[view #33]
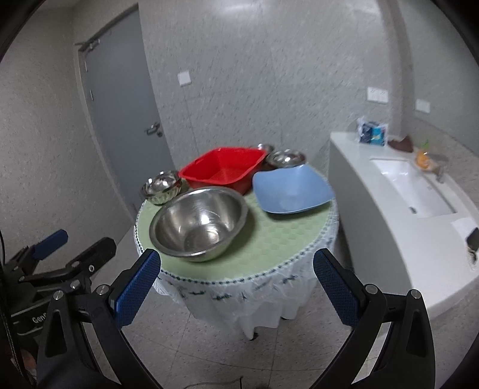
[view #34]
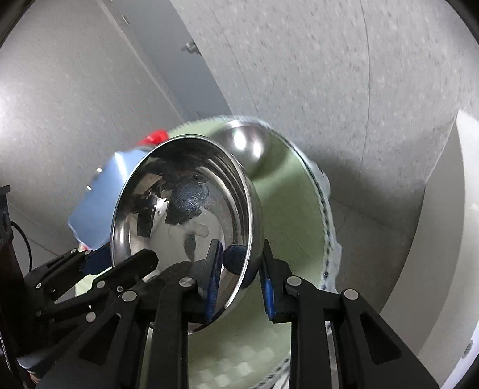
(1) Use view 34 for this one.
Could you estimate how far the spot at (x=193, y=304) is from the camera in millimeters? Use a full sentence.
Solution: From where the picture was taken, the spot at (x=193, y=304) is about 68 millimetres away.
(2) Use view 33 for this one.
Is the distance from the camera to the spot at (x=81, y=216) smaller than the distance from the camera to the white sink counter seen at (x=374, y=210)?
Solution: No
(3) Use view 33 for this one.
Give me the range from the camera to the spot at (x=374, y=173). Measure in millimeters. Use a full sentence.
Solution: The camera is separated from the spot at (x=374, y=173) by 630 millimetres.
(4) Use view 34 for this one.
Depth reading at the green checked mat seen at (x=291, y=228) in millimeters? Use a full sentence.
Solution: The distance between the lens and the green checked mat seen at (x=291, y=228) is 211 millimetres.
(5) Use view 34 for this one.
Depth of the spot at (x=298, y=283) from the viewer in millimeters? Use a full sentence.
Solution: From the lens, the spot at (x=298, y=283) is about 75 millimetres away.
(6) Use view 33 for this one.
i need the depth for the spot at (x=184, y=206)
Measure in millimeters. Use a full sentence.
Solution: The spot at (x=184, y=206) lies at roughly 435 millimetres from the camera.
